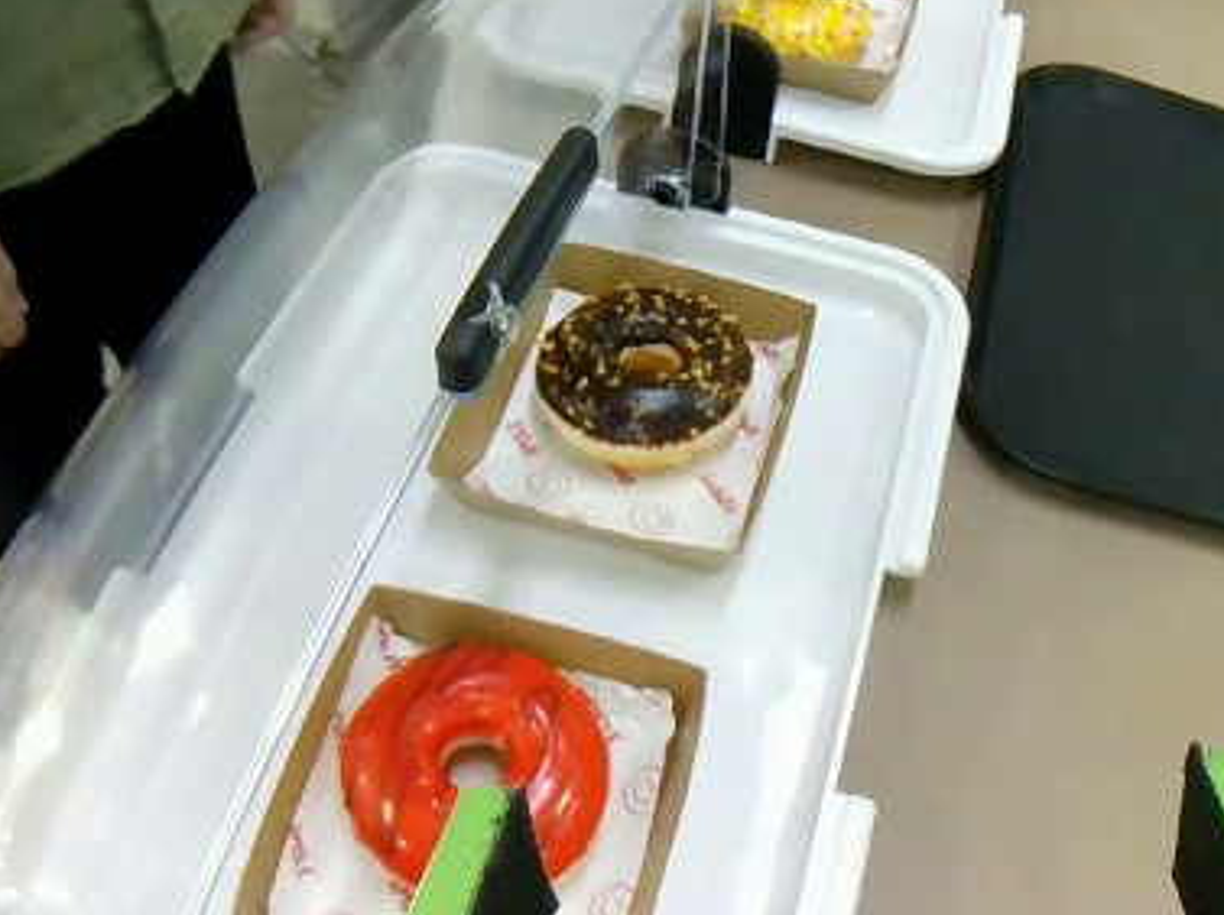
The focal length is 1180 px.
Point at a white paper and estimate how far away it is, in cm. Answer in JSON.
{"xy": [332, 893], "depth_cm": 36.5}
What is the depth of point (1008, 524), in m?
0.51
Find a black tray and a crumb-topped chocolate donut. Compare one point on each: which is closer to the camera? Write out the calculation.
Black tray: at (1193, 287), depth: about 62.5 cm
Crumb-topped chocolate donut: at (644, 368), depth: about 50.4 cm
Depths: 50.4 < 62.5
Answer: crumb-topped chocolate donut
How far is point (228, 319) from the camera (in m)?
0.48
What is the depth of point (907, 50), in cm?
72.0
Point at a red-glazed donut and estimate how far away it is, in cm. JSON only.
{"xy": [456, 699], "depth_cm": 38.7}
